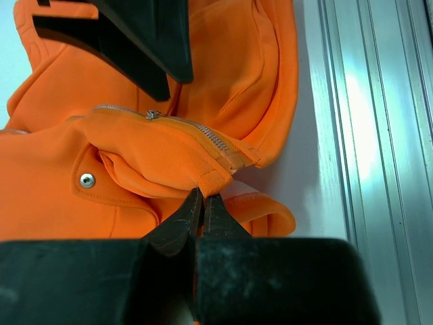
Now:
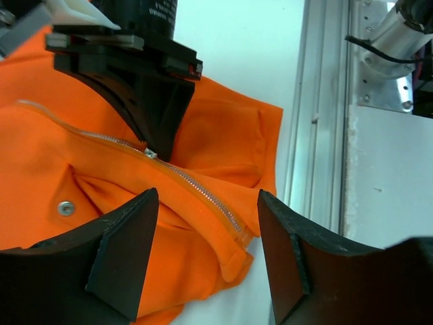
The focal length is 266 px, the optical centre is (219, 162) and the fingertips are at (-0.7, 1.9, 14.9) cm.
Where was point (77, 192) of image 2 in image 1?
[94, 163]
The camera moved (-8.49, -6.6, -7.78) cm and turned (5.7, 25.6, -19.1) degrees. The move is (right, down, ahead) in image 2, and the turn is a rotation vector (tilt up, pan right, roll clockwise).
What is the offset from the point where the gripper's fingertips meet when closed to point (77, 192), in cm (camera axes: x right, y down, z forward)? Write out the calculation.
In image 1: (94, 163)
Lens distortion: small
Corrected for the turn = (94, 163) rotated by (-5.7, -25.6, 19.1) degrees = (-97, 112)
Parallax in x = -97 - 77 = -174 px
Pixels from centre = -97 - 219 = -316 px
Depth = (focal length * move right - pixels from centre * move ahead) / parallax = (266 * (-8.49) - (-316) * (-7.78)) / (-174) = (-2258.34 - 2458.48) / (-174) = -4716.82 / (-174) = 27.1 cm
Right of the camera = (x - centre x) * depth / focal length = (77 - 219) * 27.1 / 266 = -14.5 cm
Down from the camera = (y - centre y) * depth / focal length = (192 - 162) * 27.1 / 266 = 3.1 cm
From the fingertips = (right, down, depth) - fingertips = (-14.5, 3.1, 27.1) - (-0.7, 1.9, 14.9) = (-13.8, 1.2, 12.2) cm
Is that point where the fingertips would close? no
